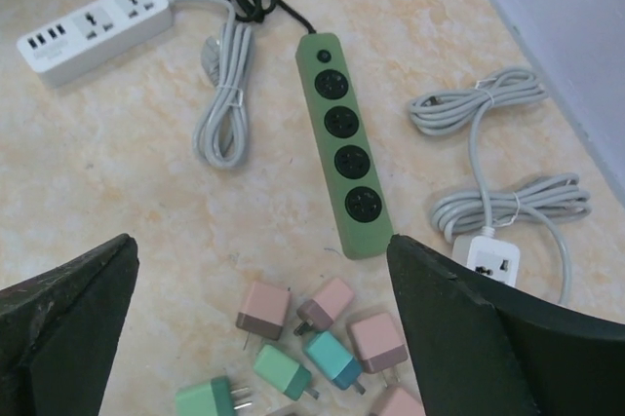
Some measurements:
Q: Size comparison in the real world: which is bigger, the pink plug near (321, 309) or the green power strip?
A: the green power strip
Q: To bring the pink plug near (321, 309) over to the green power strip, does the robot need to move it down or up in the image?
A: up
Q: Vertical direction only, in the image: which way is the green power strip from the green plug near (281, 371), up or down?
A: up
